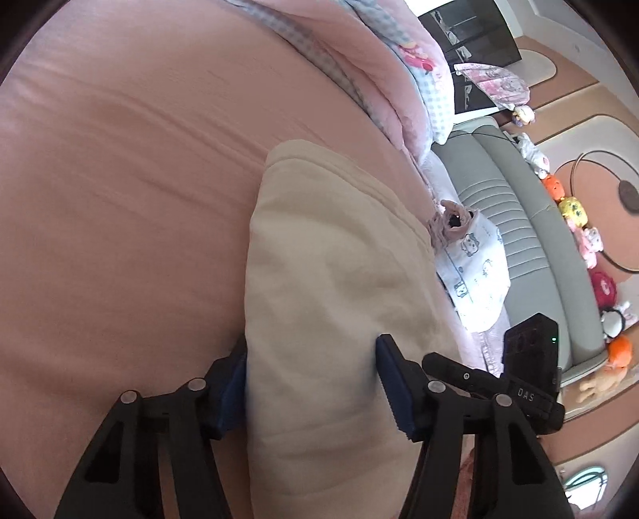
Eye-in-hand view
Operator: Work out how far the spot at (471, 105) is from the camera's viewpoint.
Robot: The spot at (471, 105) sits about 156.7cm away.
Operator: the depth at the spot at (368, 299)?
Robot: I'd estimate 12.4cm.
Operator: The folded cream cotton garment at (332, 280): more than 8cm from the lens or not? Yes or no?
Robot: yes
